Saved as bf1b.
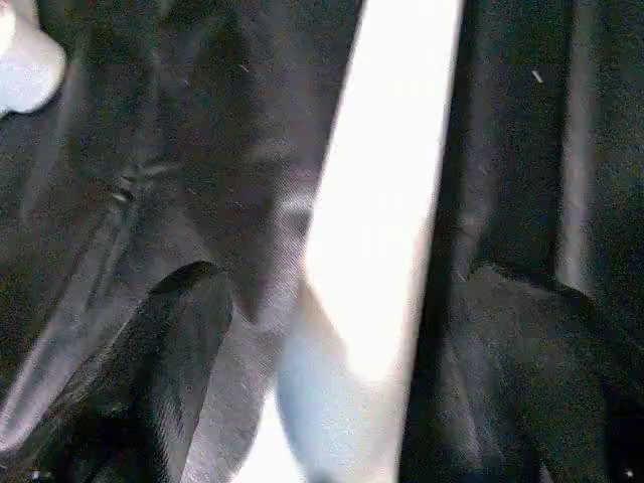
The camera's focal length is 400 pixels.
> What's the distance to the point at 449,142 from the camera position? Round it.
14 cm
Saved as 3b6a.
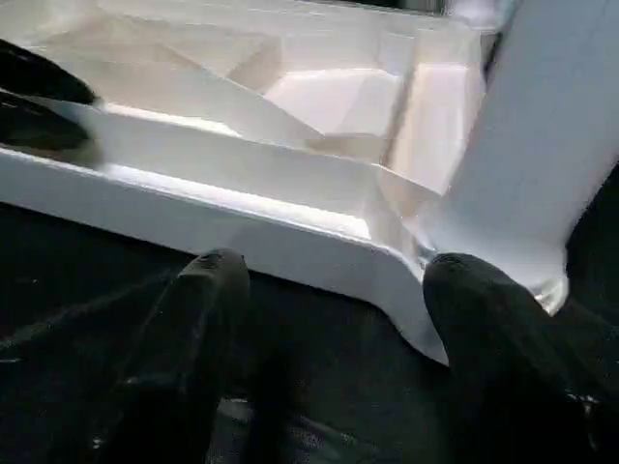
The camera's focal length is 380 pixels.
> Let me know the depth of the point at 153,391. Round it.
6 cm
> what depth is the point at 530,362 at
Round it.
7 cm
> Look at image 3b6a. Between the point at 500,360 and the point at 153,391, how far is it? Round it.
6 cm
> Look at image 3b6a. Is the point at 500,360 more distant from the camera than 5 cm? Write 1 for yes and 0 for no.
1
